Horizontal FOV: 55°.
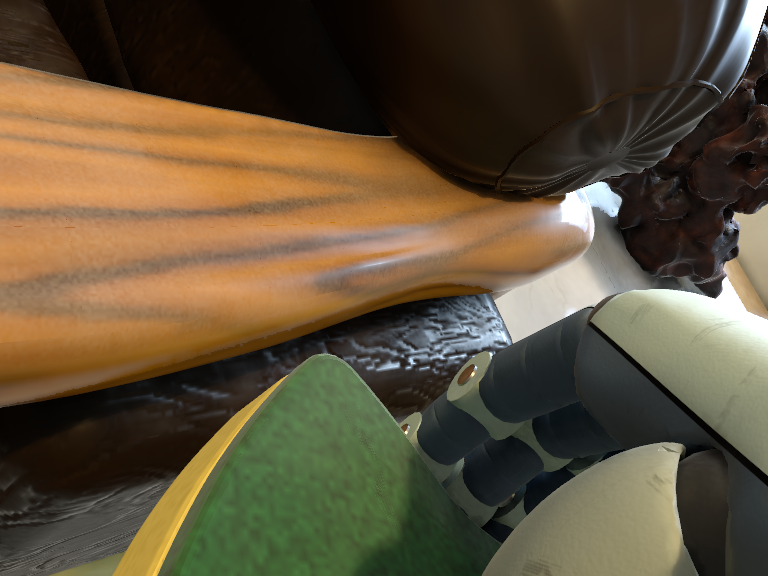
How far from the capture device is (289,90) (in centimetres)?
56.4

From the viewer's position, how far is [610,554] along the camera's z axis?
0.243ft

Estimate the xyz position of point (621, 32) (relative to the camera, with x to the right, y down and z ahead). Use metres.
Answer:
(0.139, -0.149, 0.427)

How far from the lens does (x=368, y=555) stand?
12.9 cm

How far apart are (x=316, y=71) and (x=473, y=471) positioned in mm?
450

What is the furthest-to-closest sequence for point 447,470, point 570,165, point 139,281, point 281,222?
point 570,165 → point 281,222 → point 139,281 → point 447,470

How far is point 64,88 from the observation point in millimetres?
327

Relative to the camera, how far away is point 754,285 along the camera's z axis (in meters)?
2.998

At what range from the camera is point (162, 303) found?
1.002 ft

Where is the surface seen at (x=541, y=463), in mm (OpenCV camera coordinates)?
(34, 38, 158)

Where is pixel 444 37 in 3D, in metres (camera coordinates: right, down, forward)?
(0.035, -0.145, 0.423)

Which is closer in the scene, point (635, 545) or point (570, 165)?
point (635, 545)

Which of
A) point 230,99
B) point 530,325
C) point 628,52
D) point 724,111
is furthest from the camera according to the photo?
point 724,111

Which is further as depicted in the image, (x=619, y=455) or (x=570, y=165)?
(x=570, y=165)

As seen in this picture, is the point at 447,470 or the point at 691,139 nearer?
the point at 447,470

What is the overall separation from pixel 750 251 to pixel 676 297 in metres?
3.248

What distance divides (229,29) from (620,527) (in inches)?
23.40

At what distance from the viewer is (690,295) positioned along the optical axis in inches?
4.34

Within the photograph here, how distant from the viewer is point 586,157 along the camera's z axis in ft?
1.625

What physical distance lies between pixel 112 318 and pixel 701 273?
7.429 feet

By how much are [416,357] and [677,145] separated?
1.886 metres

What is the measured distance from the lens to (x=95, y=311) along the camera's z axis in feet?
0.929

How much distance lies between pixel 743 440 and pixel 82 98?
326 mm
